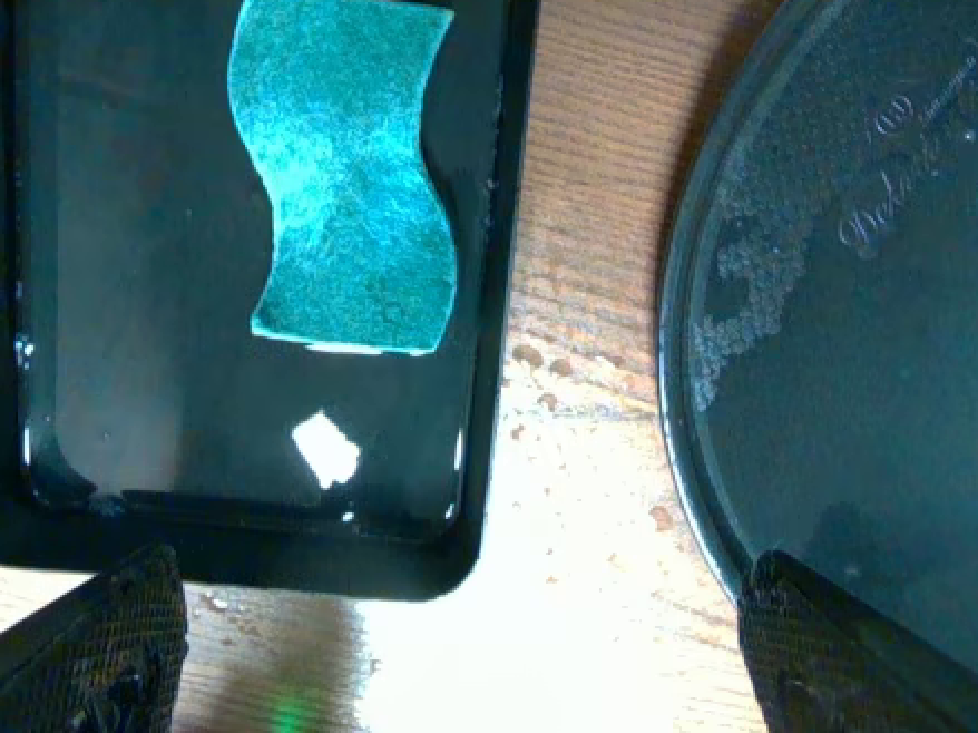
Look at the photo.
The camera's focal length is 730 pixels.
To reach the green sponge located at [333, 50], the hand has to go left.
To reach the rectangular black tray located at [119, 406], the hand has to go left.
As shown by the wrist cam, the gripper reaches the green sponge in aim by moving up.
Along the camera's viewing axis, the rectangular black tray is 278 mm out.
